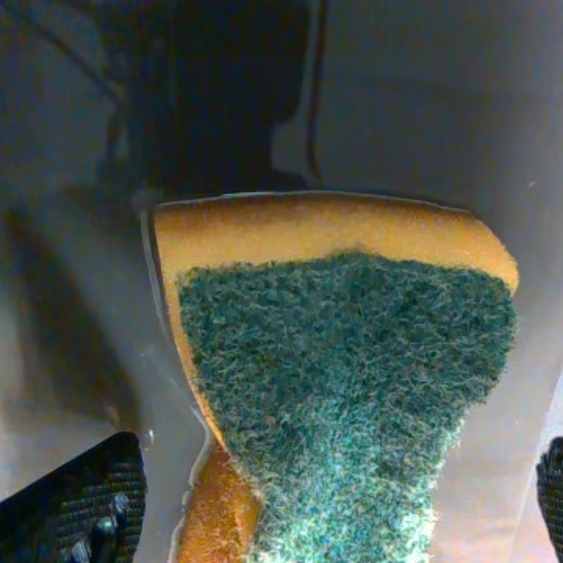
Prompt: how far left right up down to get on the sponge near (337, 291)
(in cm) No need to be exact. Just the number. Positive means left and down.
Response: 0, -4

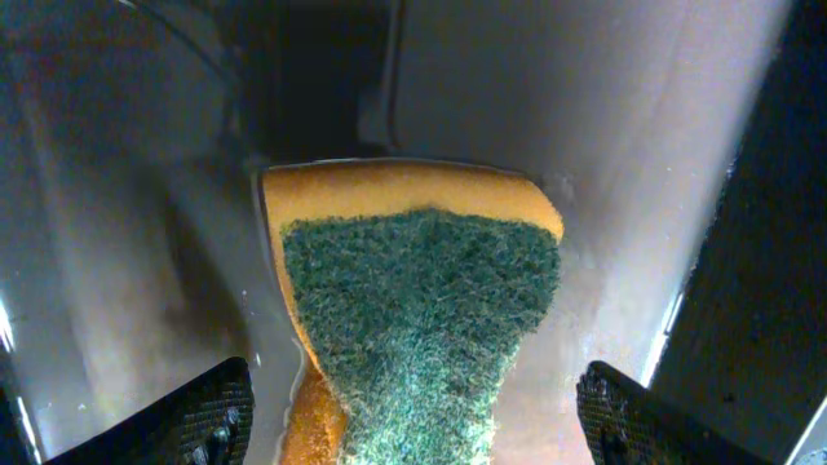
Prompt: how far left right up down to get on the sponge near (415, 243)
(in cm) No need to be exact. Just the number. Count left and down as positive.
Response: 0, -4

